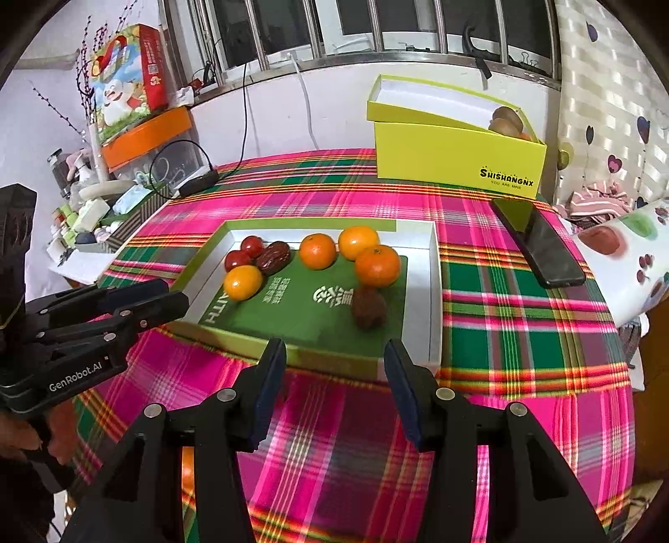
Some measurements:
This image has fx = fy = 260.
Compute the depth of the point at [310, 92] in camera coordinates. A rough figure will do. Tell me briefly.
Maybe 0.48 metres.
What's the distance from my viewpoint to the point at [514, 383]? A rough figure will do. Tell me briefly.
It's about 0.15 metres away.
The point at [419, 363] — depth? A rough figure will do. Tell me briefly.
Roughly 0.17 metres from the viewpoint.
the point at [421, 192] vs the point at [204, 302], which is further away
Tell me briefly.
Looks like the point at [421, 192].
